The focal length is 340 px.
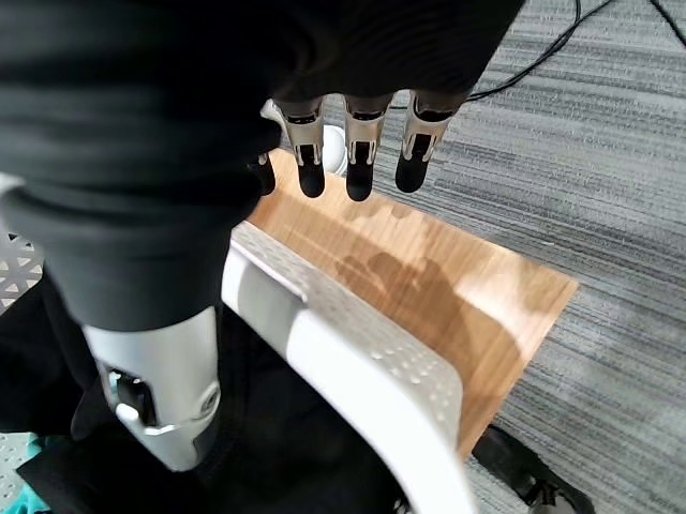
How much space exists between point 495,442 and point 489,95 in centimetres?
61.4

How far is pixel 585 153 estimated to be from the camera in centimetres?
55.0

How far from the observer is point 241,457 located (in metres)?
0.157

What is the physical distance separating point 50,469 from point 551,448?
63.8cm

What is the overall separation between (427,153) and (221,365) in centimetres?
14.5

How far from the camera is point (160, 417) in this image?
6.3 cm

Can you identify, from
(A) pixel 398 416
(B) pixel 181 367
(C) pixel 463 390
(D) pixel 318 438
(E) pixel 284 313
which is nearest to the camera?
(B) pixel 181 367

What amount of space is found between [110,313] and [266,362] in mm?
118

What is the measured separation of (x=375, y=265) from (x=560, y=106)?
557 mm

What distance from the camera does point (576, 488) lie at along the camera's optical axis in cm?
51.1

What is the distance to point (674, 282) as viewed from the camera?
0.484 metres

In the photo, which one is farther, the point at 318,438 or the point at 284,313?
the point at 318,438

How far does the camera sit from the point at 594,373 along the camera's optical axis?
1.699 ft

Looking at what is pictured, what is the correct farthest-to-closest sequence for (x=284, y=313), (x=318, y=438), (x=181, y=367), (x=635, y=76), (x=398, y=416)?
(x=635, y=76) > (x=318, y=438) > (x=284, y=313) > (x=398, y=416) > (x=181, y=367)

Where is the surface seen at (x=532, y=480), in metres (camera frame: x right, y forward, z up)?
(0.320, 0.528, -0.324)

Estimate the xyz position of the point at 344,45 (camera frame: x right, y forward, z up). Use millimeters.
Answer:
(4, 69, 46)

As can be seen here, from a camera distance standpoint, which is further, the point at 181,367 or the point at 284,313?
the point at 284,313

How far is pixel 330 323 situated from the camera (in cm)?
10.5

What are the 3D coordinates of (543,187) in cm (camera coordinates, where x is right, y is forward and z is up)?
(36.8, 57.5, 14.4)

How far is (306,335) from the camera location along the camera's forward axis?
0.104 meters

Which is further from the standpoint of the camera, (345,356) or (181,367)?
(345,356)

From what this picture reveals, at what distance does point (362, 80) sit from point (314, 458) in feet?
0.471

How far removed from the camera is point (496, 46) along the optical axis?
85mm
